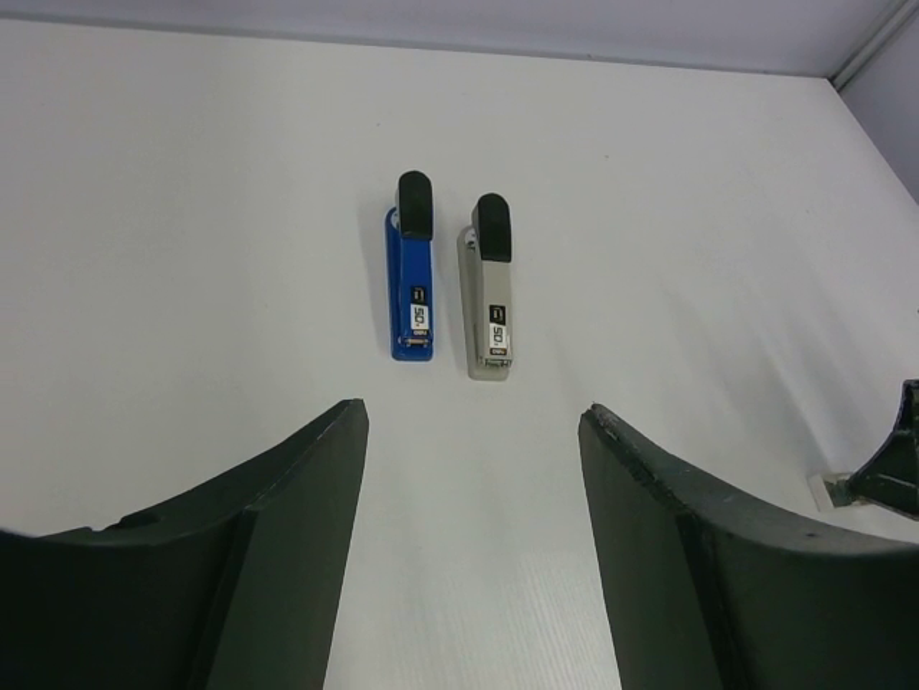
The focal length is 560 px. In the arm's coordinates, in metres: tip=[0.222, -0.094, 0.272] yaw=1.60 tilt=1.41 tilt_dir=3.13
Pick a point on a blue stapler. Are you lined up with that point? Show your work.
Blue stapler: at (409, 222)
Going straight down, the gripper lands at: (377, 572)
Offset right in the picture ≈ -0.002 m
Offset up in the picture ≈ 0.250 m
Picture right, in the arm's axes = (cos(yaw), sin(yaw)) = (cos(1.60), sin(1.60)) = (-0.029, 1.000)
Picture up, in the arm's axes = (-sin(yaw), cos(yaw)) = (-1.000, -0.029)
Move = offset right * picture right + offset up * picture up = -0.002 * (-0.029, 1.000) + 0.250 * (-1.000, -0.029) = (-0.250, -0.009) m
New position = tip + move = (0.222, -0.094) + (-0.250, -0.009) = (-0.028, -0.103) m
Distance to move = sqrt((-0.250)^2 + (-0.009)^2) = 0.250 m
Lined up (within 0.02 m)? 0.250 >= 0.02, so no
